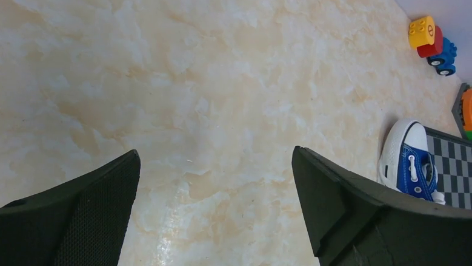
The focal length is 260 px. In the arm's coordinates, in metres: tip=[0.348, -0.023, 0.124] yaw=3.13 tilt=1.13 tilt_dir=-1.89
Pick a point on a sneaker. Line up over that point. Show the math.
Sneaker: pixel (408, 174)
Going straight down, the gripper lands at: (155, 158)
Gap right in the image ≈ 0.409 m
Gap up in the image ≈ -0.020 m
Image right, in the arm's axes = (cos(yaw), sin(yaw)) = (cos(3.13), sin(3.13)) = (-1.000, 0.012)
Image up, in the arm's axes = (-sin(yaw), cos(yaw)) = (-0.012, -1.000)
Move = gap right × image right + gap up × image up = 0.409 × (-1.000, 0.012) + (-0.020) × (-0.012, -1.000) = (-0.409, 0.025) m
New position = tip + move = (0.348, -0.023) + (-0.409, 0.025) = (-0.061, 0.002) m
Length of the move = √((-0.409)² + 0.025²) = 0.410 m
Lined up to begin with (within 0.02 m)? 0.410 ≥ 0.02, so no
